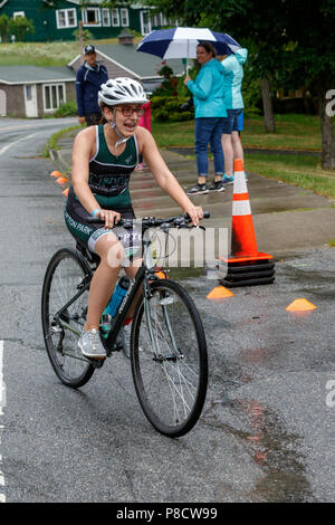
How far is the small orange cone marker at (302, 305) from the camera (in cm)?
689.8
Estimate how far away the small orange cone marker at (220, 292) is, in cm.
747.3
